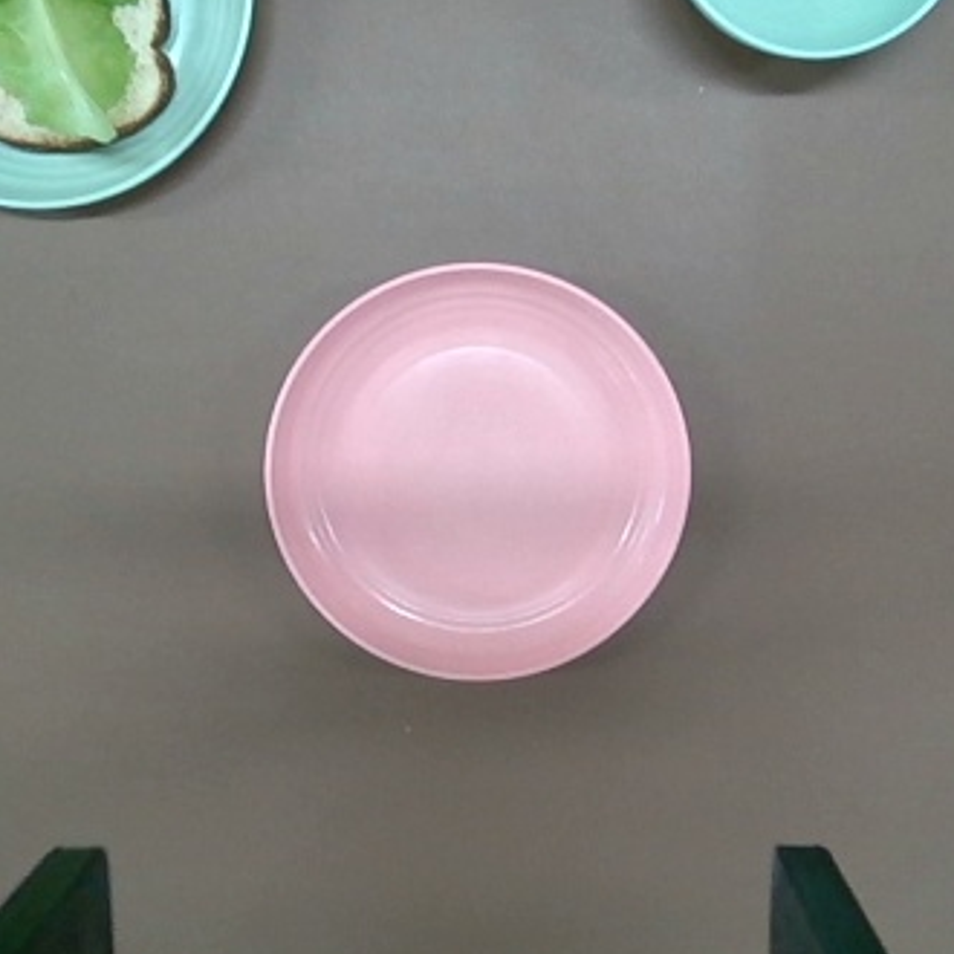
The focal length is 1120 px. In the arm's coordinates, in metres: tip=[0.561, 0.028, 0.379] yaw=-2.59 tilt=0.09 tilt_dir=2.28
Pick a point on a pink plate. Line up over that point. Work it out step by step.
Pink plate: pixel (475, 466)
Spot straight below the gripper: (481, 434)
Error right in the image ≈ -0.004 m
Error up in the image ≈ -0.015 m
Image right, in the arm's axes = (cos(yaw), sin(yaw)) = (cos(-2.59), sin(-2.59)) = (-0.852, -0.524)
Image up, in the arm's axes = (-sin(yaw), cos(yaw)) = (0.524, -0.852)
Move = error right × image right + error up × image up = -0.004 × (-0.852, -0.524) + (-0.015) × (0.524, -0.852) = (-0.004, 0.015) m
Goal = tip + move = (0.561, 0.028) + (-0.004, 0.015) = (0.557, 0.043) m
Distance to move = √((-0.004)² + 0.015²) = 0.016 m
Lined up to begin with (within 0.02 m)? 0.016 < 0.02, so yes
